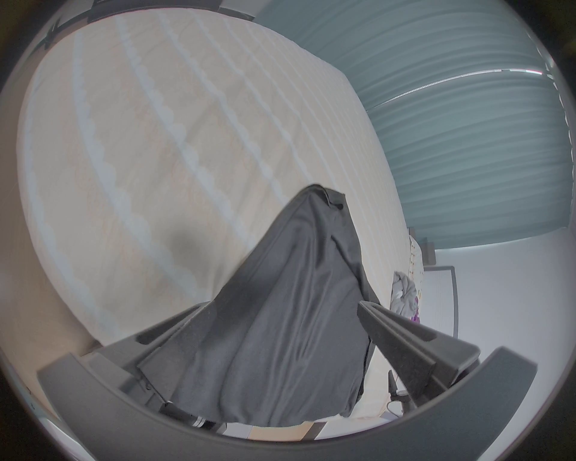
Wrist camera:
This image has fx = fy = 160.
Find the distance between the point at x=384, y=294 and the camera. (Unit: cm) That's 49.8 cm.
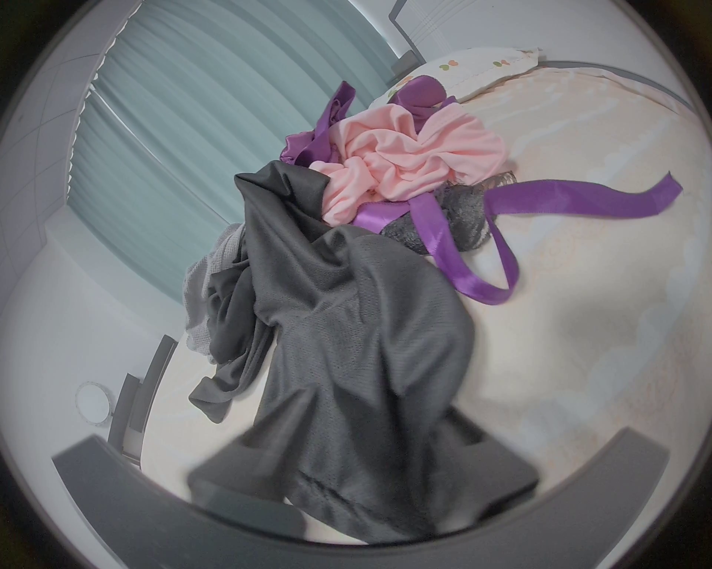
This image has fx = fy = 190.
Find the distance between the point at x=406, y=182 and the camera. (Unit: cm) That's 15.0 cm.
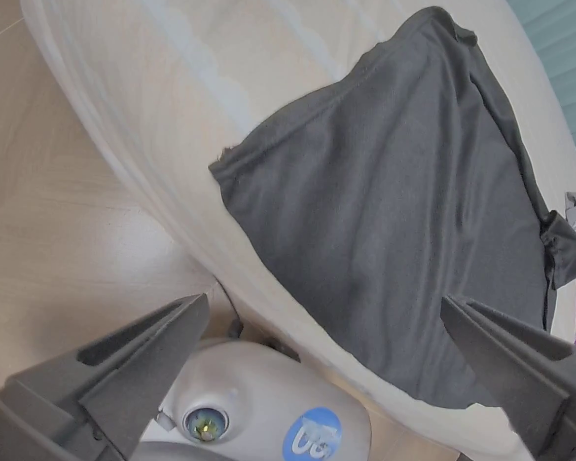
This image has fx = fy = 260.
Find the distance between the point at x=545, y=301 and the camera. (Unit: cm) That's 30.8 cm.
